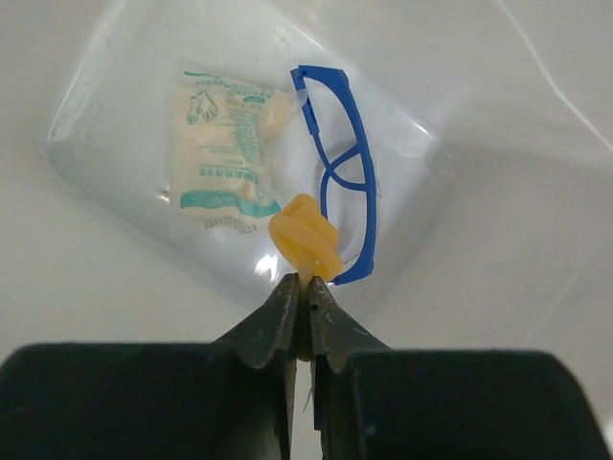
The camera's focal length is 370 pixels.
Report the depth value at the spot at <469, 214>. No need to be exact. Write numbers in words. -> twenty-six centimetres
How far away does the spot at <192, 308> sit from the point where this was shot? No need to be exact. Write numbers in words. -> twenty-nine centimetres
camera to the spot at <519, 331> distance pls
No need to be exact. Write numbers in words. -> nineteen centimetres
